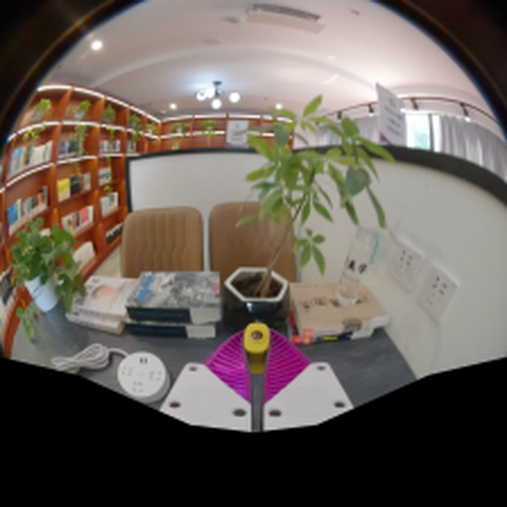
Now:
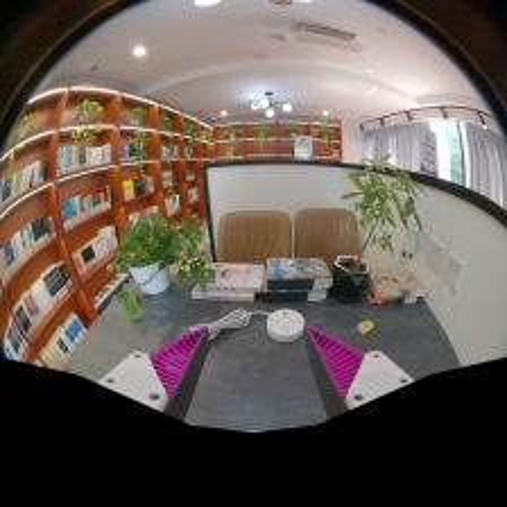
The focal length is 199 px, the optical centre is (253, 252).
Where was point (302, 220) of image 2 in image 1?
[218, 217]
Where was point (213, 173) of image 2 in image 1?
[137, 166]
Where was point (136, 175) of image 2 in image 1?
[73, 173]
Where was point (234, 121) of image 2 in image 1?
[183, 114]
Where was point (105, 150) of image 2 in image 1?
[47, 148]
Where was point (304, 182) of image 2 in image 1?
[234, 172]
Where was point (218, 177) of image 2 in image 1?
[141, 171]
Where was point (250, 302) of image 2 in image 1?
[116, 333]
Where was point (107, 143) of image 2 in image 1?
[49, 141]
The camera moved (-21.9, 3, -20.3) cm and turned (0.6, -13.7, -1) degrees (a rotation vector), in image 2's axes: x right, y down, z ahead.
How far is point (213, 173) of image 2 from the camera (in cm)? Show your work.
Match in image 1: (137, 166)
Lens distortion: too large to triangulate
Depth by eye ~ 152.7 cm
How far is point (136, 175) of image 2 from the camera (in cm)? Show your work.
Match in image 1: (73, 173)
Lens distortion: too large to triangulate
Depth by eye ~ 206.0 cm
